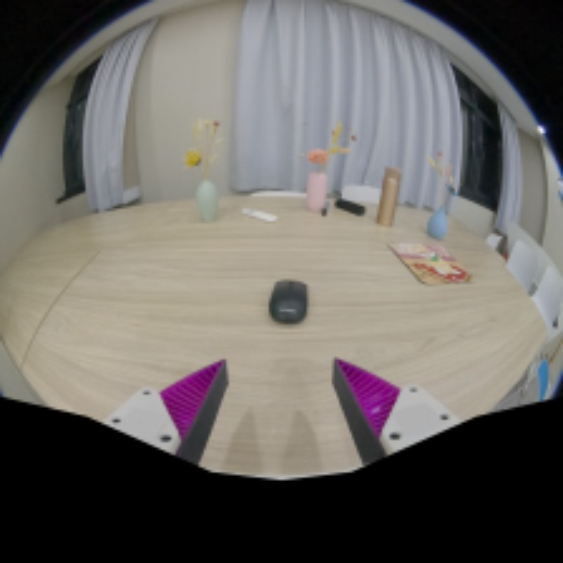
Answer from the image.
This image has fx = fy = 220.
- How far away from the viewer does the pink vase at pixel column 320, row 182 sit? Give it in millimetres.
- 706 millimetres
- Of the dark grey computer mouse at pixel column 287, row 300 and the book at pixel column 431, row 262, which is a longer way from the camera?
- The book
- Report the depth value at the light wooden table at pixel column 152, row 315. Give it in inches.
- 12.9 inches
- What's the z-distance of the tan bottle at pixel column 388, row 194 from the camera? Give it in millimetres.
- 649 millimetres
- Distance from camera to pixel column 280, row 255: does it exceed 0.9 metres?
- No
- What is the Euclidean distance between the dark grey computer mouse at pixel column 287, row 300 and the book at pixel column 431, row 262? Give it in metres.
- 0.458 metres
